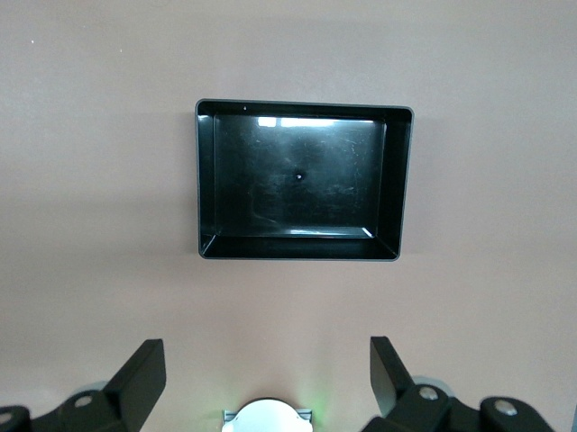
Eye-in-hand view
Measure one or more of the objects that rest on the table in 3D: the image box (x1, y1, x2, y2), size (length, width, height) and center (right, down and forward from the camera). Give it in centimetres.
1. black plastic tray: [196, 100, 413, 260], [33.2, 24.7, 8.4], [2.2, -5.9, 58.8] cm

